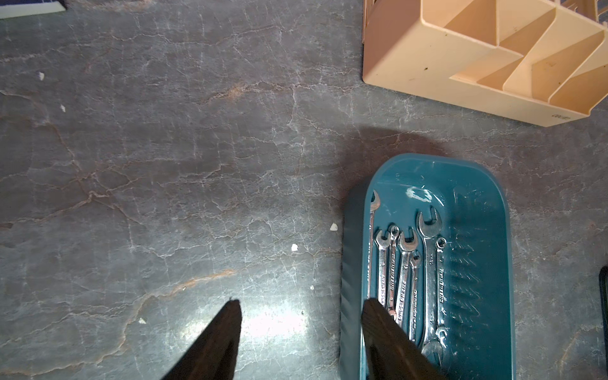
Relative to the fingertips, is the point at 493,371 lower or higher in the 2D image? lower
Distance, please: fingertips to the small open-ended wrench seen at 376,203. approx. 177mm
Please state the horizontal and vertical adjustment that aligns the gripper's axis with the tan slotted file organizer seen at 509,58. right 236mm; up 102mm
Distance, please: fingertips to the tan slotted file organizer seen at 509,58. approx. 335mm
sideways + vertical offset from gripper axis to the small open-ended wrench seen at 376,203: right 86mm; down 38mm
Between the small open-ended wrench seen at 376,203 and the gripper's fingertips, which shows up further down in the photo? the gripper's fingertips
